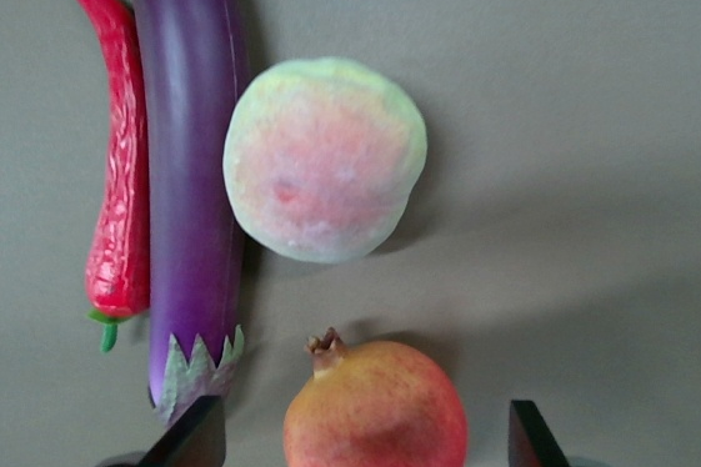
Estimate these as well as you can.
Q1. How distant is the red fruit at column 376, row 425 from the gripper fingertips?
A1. Approximately 1.6 centimetres.

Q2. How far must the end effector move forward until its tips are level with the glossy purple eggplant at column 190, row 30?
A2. Approximately 3.4 centimetres.

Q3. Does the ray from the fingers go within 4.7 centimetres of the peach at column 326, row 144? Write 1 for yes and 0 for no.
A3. 0

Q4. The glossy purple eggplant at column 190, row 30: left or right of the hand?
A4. Left.

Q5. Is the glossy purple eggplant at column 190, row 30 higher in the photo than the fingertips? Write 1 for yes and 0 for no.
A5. 1.

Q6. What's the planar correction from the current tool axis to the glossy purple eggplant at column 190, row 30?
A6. Left: 6.9 centimetres / up: 13.4 centimetres.

